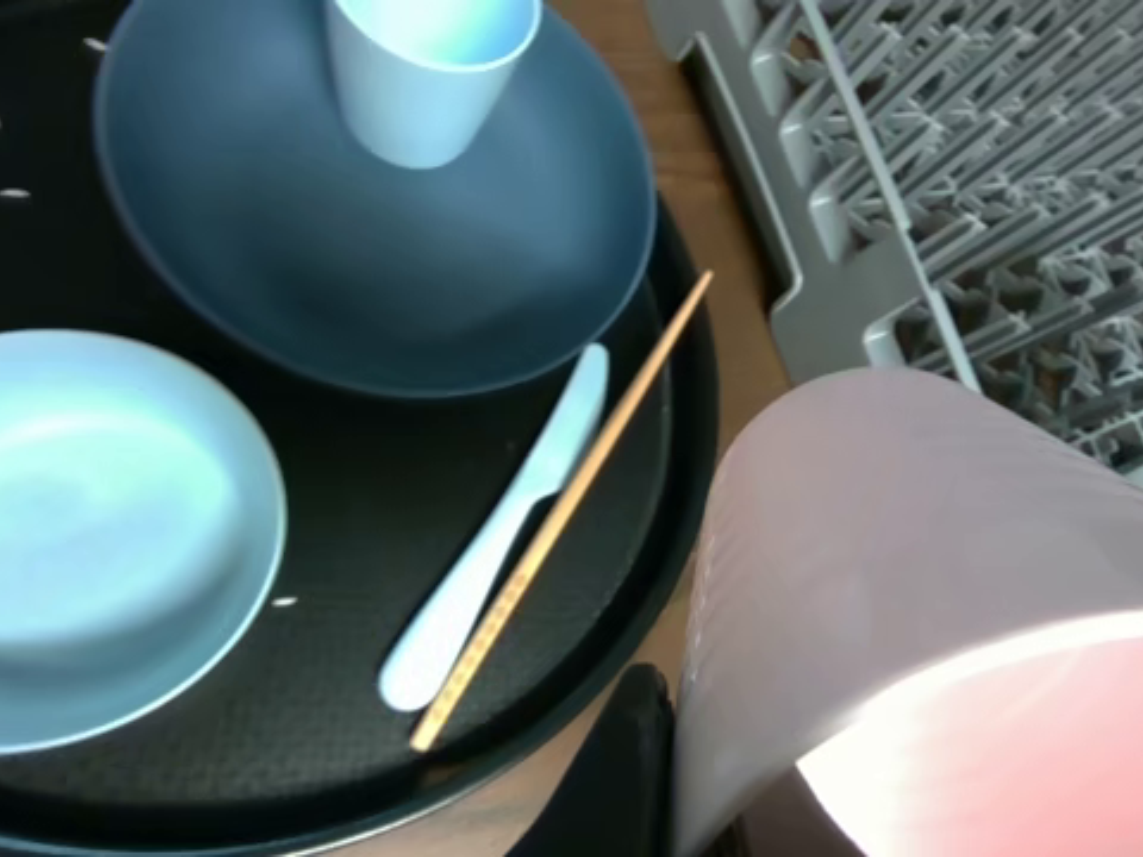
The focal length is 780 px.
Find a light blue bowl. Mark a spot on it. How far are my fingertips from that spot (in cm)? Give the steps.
Where the fingertips would meet: pixel (674, 702), depth ≈ 9.5 cm
Light blue bowl: pixel (82, 536), depth ≈ 25.5 cm
Forward = object depth − fingertip depth = 25.5 − 9.5 = 16.0 cm
Right of the fingertips ≈ -19.9 cm
Down from the fingertips ≈ 0.2 cm
Straight-line distance = √(forward² + right² + down²) = √(16.0² + (-19.9)² + 0.2²) = 25.5 cm
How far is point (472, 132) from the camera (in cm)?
33.2
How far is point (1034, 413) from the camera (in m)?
0.46
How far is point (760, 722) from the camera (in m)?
0.07
